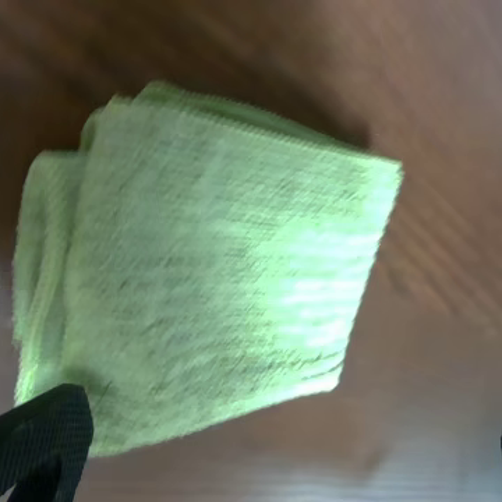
the green cloth located at (201, 227) left-right offset: 3.0 centimeters left.
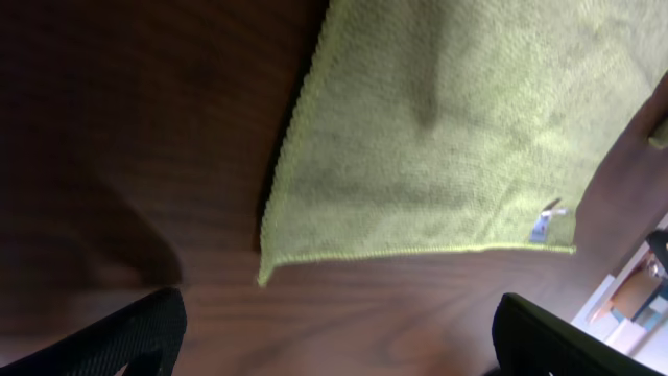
the green cloth located at (472, 98) left-right offset: 5.7 centimeters right.
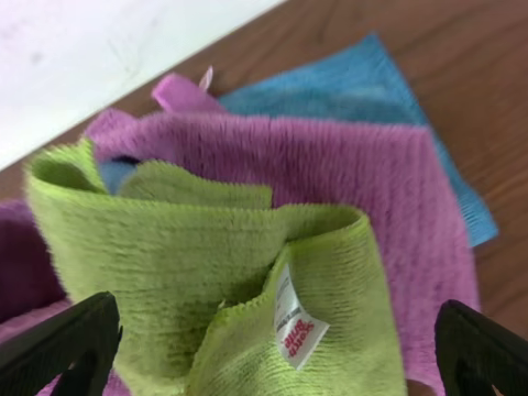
the white care label located at (301, 330) left-right offset: 1.1 centimeters right.
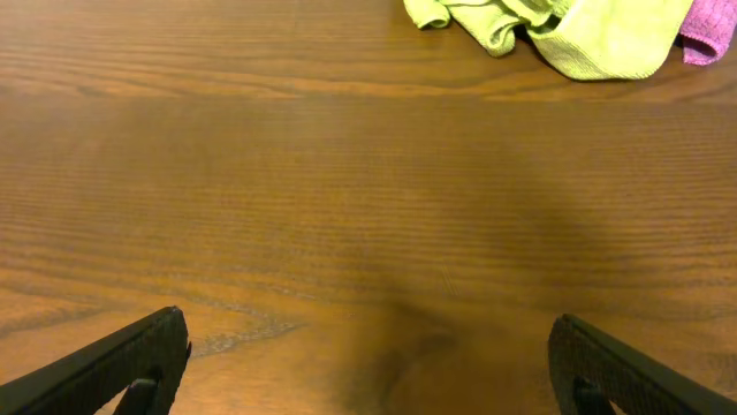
the green cloth located at (607, 42) left-right offset: 17.3 centimeters right.
